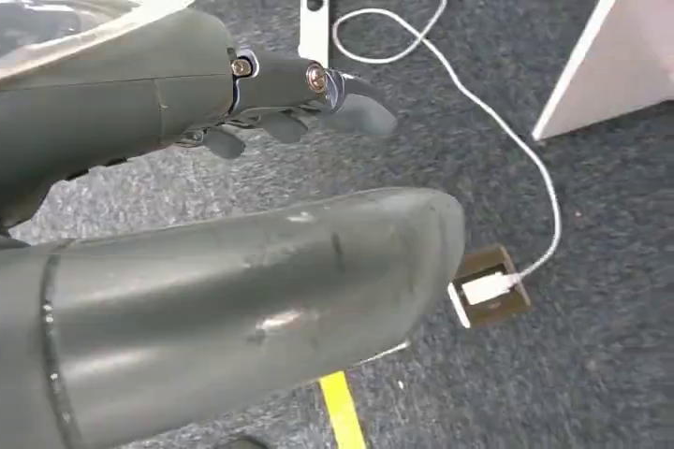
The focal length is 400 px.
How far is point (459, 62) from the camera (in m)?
0.802
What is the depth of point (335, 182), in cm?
77.9
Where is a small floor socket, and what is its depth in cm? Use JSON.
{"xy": [486, 303], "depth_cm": 69.2}
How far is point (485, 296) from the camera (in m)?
0.694
